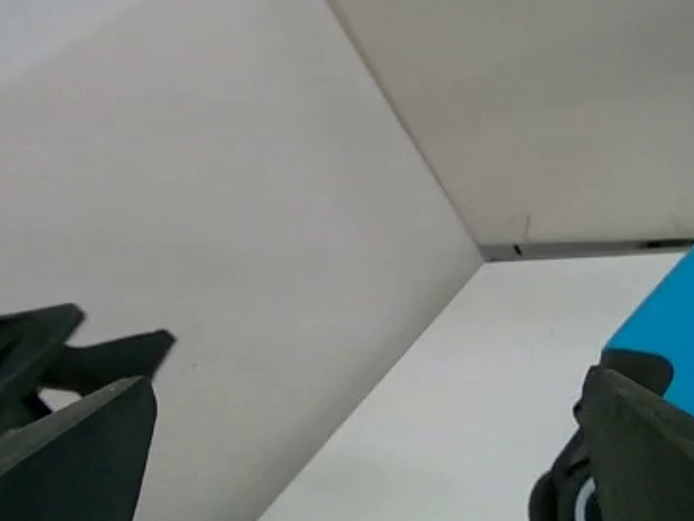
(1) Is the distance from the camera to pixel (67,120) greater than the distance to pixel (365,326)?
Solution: Nope
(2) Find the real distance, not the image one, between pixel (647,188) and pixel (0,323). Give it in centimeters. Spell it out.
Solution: Seventy centimetres
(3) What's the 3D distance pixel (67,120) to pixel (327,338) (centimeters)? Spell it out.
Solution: Forty-two centimetres
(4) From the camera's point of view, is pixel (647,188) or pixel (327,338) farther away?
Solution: Pixel (327,338)
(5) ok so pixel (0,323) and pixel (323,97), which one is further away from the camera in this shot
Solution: Pixel (323,97)
